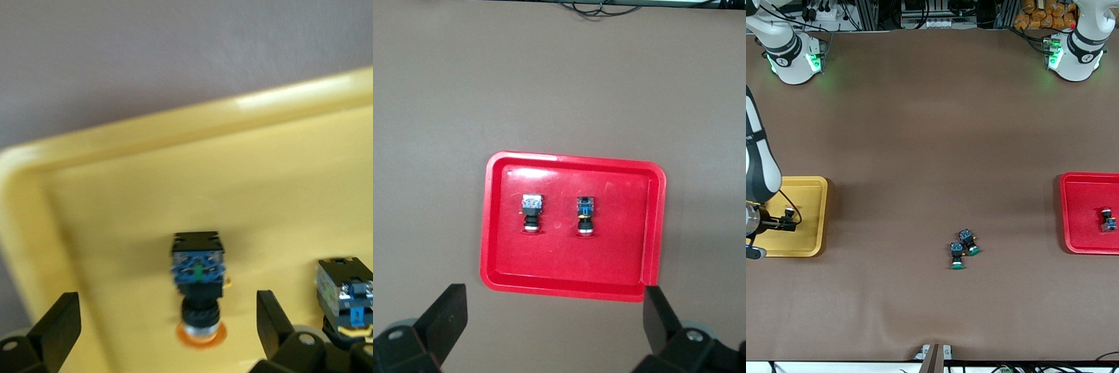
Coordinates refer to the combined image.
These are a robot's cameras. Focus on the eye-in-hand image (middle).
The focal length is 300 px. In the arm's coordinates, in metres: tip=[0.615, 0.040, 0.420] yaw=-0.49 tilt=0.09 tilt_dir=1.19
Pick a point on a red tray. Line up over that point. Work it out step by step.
Red tray: pixel (572, 160)
Spot straight below the gripper: (572, 221)
Error right in the picture ≈ 0.004 m
Error up in the picture ≈ 0.116 m
Picture right, in the arm's axes = (cos(yaw), sin(yaw)) = (cos(-0.49), sin(-0.49)) = (0.882, -0.471)
Picture up, in the arm's axes = (-sin(yaw), cos(yaw)) = (0.471, 0.882)
Move = error right × picture right + error up × picture up = 0.004 × (0.882, -0.471) + 0.116 × (0.471, 0.882) = (0.058, 0.100) m
Goal = tip + move = (0.615, 0.040) + (0.058, 0.100) = (0.673, 0.140) m
Length of the move = √(0.058² + 0.100²) = 0.116 m
Lined up to begin with (within 0.02 m)? 0.116 ≥ 0.02, so no
